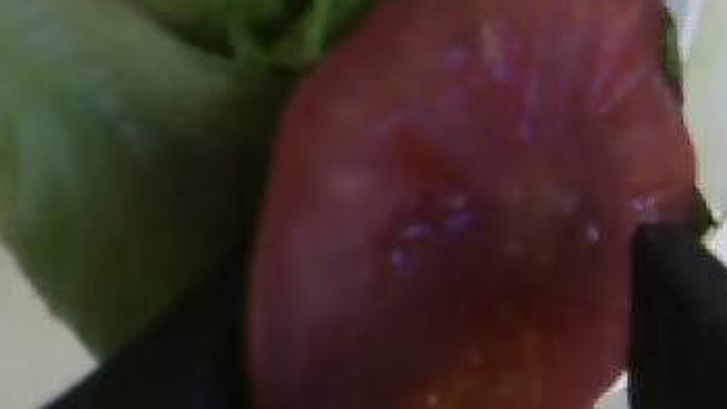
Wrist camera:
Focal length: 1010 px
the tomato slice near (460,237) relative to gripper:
Left by 0.1 cm, up by 1.7 cm, back by 1.4 cm
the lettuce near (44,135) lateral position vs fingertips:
Left by 4.2 cm
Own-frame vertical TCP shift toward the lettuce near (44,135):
Up
